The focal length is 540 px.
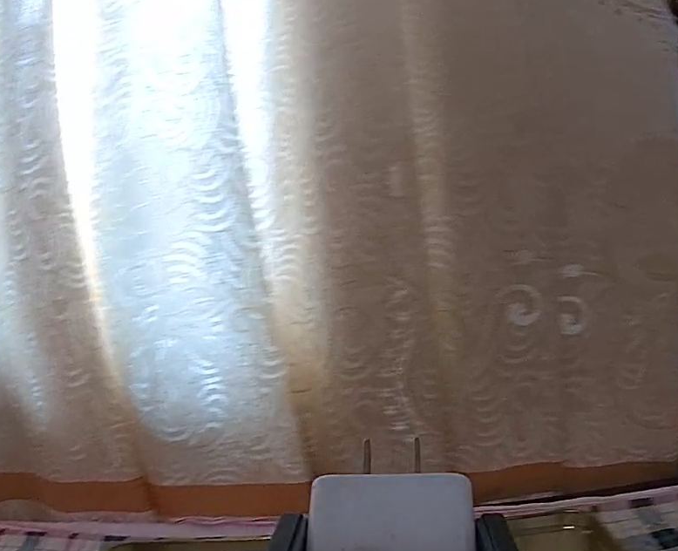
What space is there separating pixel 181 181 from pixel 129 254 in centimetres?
6.7

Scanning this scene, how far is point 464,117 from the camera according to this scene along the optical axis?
351 mm

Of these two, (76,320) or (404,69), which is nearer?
(404,69)

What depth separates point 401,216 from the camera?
0.365 meters

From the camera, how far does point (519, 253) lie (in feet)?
1.176

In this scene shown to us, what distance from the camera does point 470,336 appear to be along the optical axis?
0.370 m

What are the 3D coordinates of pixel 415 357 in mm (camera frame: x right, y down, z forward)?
(54, 58, 375)

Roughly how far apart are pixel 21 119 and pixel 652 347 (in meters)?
0.526

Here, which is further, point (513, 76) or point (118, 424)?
point (118, 424)

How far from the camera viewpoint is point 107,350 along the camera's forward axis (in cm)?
39.5

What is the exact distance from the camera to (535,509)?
35.8cm

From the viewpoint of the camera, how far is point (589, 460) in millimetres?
380

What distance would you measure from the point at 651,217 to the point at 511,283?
0.125m

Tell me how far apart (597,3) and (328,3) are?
197mm

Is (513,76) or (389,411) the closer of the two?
(513,76)

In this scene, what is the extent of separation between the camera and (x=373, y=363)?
37.9 centimetres

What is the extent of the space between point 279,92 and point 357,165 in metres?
0.094

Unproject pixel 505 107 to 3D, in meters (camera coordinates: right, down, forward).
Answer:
(0.111, -0.120, 0.347)

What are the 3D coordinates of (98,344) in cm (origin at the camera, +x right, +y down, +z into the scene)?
(-19.1, 4.7, 39.3)

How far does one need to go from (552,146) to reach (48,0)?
41.9 cm

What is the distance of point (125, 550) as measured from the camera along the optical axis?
0.268m
